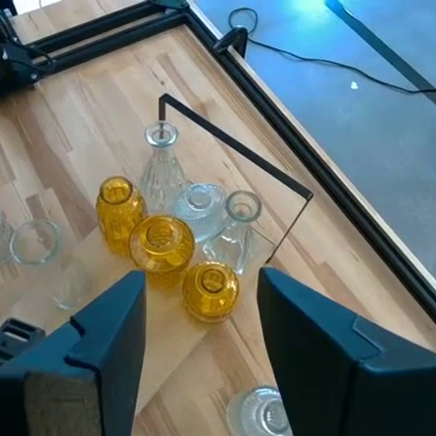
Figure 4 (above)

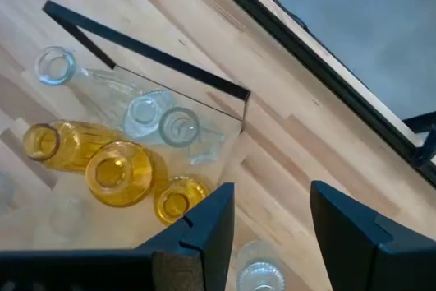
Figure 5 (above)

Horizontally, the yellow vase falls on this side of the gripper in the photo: left
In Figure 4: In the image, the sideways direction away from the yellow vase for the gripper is right.
